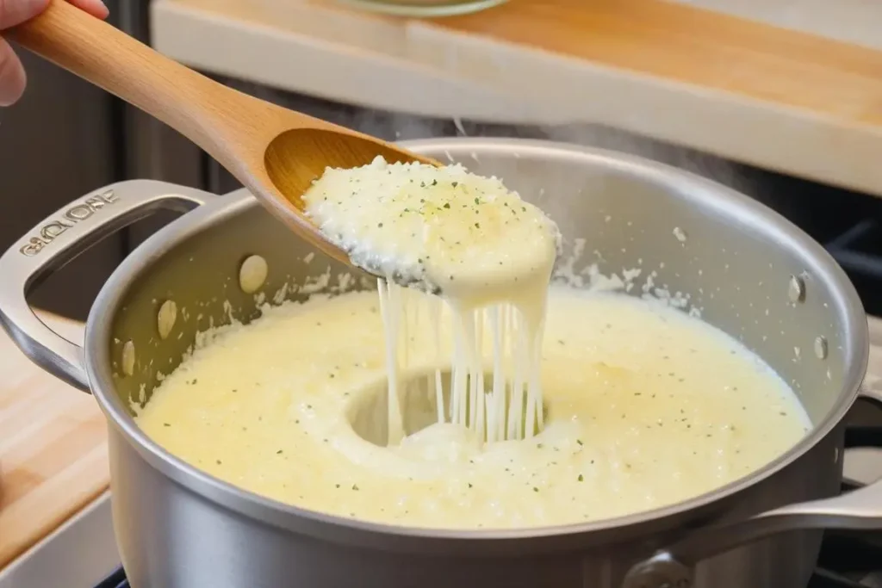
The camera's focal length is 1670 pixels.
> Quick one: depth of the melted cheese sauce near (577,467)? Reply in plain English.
About 55.7 centimetres from the camera.
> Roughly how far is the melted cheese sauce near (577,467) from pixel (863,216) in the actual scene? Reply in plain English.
approx 15.7 centimetres
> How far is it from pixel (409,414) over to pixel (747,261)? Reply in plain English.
About 13.8 centimetres.
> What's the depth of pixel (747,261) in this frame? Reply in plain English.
It's about 61.2 centimetres away.
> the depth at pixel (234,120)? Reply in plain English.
I'd estimate 55.4 centimetres.
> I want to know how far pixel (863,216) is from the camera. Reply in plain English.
62.3 centimetres or so.
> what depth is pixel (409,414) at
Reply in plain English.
Looks like 62.9 centimetres.
